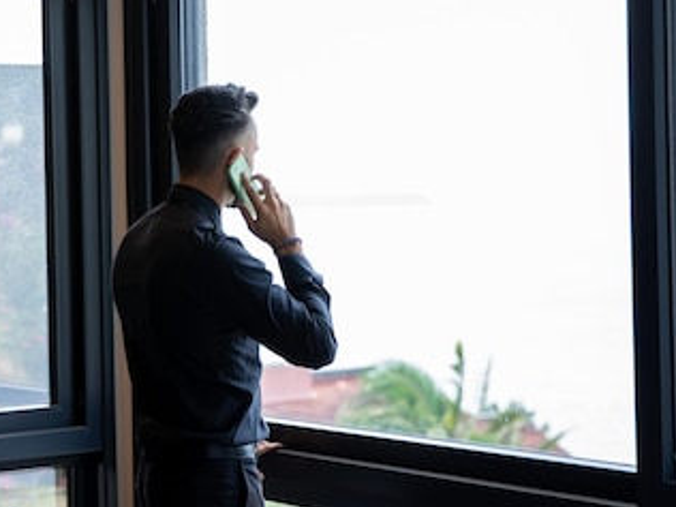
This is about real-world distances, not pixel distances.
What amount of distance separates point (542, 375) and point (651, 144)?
607 millimetres

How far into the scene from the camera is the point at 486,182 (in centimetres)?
368

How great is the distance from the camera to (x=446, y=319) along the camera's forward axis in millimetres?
3791

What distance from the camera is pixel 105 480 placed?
15.1 ft

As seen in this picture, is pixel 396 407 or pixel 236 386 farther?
pixel 396 407

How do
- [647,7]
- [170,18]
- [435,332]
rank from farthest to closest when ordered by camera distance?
[170,18] → [435,332] → [647,7]

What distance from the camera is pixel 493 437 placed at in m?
3.69

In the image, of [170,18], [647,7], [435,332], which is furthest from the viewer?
[170,18]

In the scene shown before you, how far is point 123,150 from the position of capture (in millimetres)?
4637

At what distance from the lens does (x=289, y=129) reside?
4221 mm

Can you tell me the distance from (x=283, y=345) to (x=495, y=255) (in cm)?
68

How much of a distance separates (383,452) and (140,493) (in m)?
0.74

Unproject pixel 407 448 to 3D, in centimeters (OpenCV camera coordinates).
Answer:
(16, 45, 385)

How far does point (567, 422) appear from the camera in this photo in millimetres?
3534

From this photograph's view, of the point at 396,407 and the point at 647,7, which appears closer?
the point at 647,7

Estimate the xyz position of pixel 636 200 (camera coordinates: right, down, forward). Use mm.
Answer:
(575, -104, 3266)

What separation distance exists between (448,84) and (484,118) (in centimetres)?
14

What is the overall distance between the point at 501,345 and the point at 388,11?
33.4 inches

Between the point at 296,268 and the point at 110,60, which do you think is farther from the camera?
the point at 110,60

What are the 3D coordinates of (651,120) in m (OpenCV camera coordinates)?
(0.60, -0.25, 3.23)

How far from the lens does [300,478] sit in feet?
13.5

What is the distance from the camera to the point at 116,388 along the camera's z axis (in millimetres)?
4653

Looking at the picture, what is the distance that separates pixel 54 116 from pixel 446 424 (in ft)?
4.86
